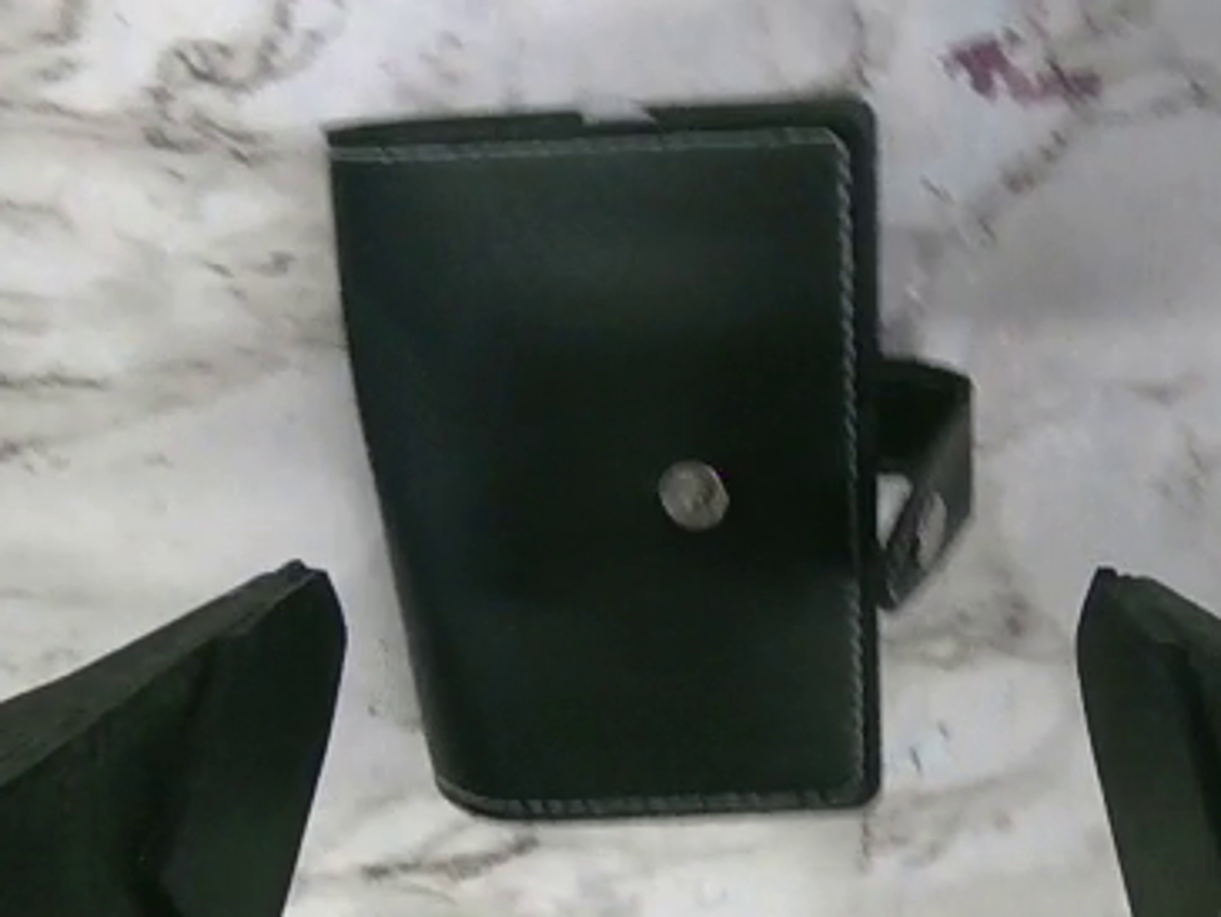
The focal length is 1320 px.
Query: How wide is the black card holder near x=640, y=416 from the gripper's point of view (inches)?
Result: I'd estimate 3.4 inches.
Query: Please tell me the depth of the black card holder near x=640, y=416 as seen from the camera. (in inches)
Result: Close to 7.0 inches.
